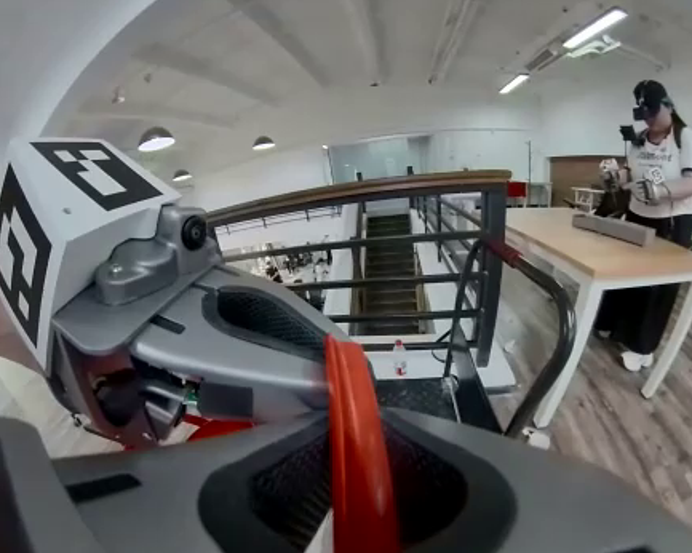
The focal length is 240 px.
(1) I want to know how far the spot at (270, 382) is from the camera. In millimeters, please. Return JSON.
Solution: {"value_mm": 91}
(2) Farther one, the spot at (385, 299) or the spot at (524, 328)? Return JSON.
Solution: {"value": "spot at (385, 299)"}
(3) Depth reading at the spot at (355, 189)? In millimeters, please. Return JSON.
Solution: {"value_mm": 894}
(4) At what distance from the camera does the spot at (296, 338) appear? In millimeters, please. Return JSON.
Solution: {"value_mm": 136}
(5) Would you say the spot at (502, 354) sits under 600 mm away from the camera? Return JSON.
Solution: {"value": false}
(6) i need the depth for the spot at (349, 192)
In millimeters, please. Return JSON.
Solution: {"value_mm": 901}
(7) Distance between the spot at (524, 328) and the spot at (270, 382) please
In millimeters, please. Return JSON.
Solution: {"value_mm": 1888}
